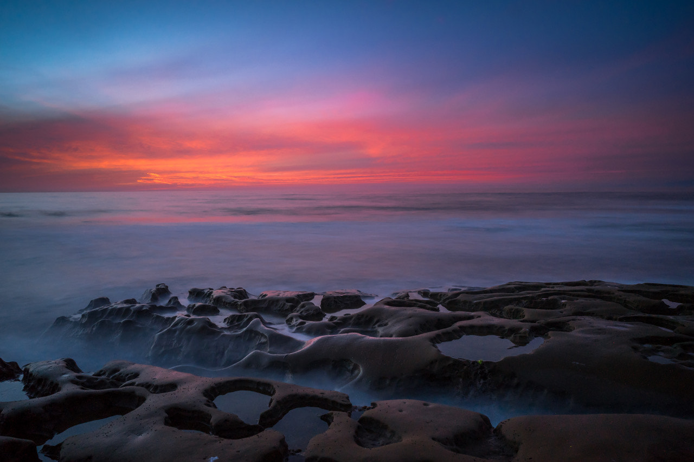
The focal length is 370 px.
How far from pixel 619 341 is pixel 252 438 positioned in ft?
11.3

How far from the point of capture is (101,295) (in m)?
7.66

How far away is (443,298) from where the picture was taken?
20.4 ft

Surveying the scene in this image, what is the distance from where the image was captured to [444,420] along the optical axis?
2670 millimetres

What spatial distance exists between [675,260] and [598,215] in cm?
1765

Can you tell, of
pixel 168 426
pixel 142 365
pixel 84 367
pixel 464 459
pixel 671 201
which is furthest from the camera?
pixel 671 201

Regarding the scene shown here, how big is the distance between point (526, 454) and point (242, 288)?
18.3ft

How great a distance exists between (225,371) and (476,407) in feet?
8.40

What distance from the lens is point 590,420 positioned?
2.53 m

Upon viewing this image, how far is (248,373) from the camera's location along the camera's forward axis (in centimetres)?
393

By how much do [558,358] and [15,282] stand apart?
1080cm

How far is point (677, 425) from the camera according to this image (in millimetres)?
2396

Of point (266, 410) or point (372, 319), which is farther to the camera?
point (372, 319)

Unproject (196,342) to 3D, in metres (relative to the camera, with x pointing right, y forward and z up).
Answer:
(-1.85, 4.59, -1.37)

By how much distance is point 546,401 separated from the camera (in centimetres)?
306

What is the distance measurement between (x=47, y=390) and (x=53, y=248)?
12.2m

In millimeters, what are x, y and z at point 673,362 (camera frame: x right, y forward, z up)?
(2857, 3273, -1147)

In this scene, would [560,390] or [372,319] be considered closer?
[560,390]

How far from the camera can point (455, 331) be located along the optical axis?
4.29m

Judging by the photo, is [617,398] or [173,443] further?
[617,398]

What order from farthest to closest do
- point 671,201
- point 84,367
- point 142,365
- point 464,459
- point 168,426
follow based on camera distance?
point 671,201 > point 84,367 > point 142,365 > point 168,426 > point 464,459

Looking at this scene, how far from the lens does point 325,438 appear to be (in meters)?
2.54

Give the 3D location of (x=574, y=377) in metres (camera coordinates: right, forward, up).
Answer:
(1.94, 3.19, -1.25)
